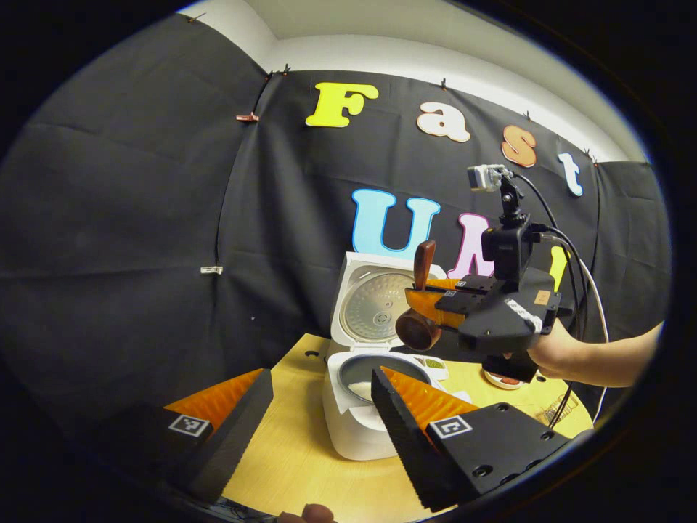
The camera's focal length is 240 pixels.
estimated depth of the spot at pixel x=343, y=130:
0.801 meters
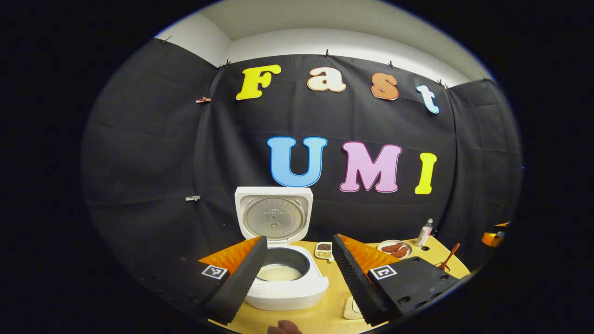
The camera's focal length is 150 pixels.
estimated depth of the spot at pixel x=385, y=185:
0.713 meters
